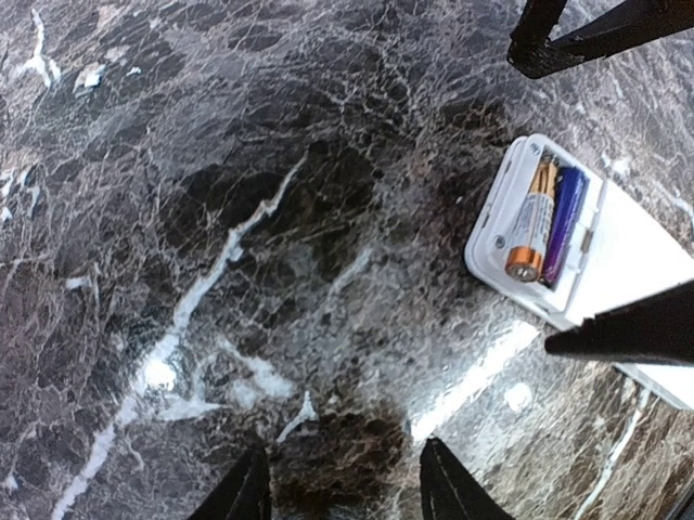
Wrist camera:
[request] Give me the side offset to the dark bluish battery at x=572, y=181, measured from the fingertips. No need to be exact.
[reply] 0.08 m to the right
[request] displacement to the white strip at x=611, y=463, fingertip origin, gripper axes
No need to be exact.
[reply] 0.11 m to the right, then 0.03 m down, then 0.00 m forward
[request] Distance from the jaw tips to the dark bluish battery along the approach axis? No need to be exact.
[reply] 0.05 m
